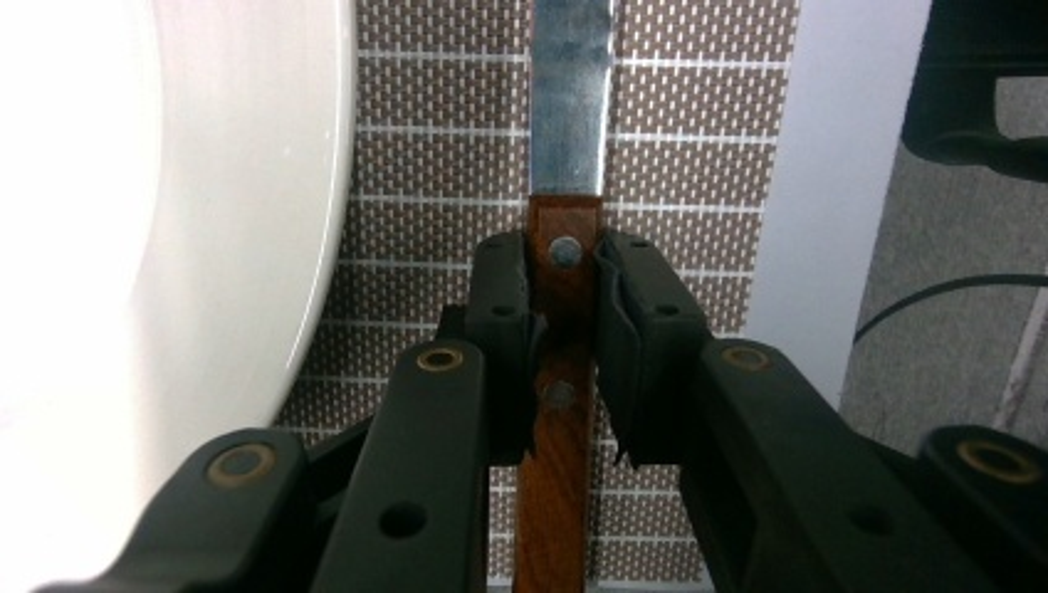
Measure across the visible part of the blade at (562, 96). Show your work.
Physical size ≈ 1.2 cm
Opposite edges: (531, 96), (605, 98)
Size in the image = √((605 − 531)² + (98 − 96)²) = 74 px
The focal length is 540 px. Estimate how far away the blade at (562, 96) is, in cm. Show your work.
Distance = focal length × physical size / size in the image = 540 × 1.2 / 74 = 8.8 cm
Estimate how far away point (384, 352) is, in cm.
11.7
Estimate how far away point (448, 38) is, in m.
0.096
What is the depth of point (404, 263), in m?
0.109
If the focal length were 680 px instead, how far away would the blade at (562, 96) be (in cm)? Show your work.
Distance = focal length × physical size / size in the image = 680 × 1.2 / 74 = 11.0 cm
